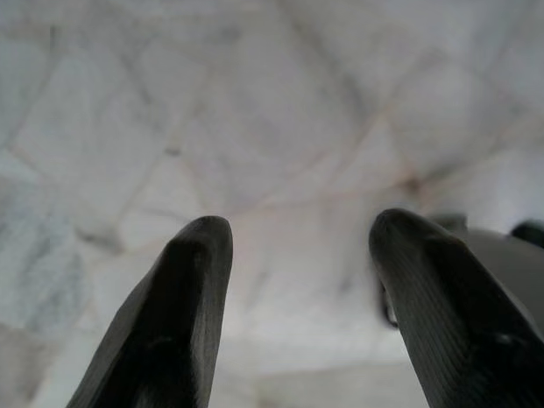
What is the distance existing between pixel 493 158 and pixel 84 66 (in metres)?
0.873

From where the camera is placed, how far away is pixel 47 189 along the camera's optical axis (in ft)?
2.692

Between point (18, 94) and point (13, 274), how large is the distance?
0.421 meters

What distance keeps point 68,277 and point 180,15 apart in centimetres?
63.9

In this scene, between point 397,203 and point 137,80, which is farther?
point 137,80

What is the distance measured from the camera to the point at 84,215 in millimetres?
798

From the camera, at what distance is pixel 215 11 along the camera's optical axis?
781 mm

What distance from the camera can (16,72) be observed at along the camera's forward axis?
844 millimetres

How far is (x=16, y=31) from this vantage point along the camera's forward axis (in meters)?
0.846

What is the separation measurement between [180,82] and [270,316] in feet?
1.710

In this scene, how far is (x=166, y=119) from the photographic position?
2.490 ft

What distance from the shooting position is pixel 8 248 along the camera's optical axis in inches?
32.84

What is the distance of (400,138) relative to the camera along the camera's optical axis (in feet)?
2.099

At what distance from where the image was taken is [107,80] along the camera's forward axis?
804 mm

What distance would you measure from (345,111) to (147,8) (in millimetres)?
516

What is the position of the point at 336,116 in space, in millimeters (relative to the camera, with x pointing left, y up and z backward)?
(-122, 163, -664)

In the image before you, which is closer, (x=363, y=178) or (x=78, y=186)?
(x=363, y=178)

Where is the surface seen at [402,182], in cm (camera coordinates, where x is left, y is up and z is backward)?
(-23.6, 3.9, -63.8)

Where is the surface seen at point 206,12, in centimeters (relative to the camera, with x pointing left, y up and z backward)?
(14.5, 42.4, -78.4)

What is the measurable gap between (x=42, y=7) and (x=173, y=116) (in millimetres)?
434
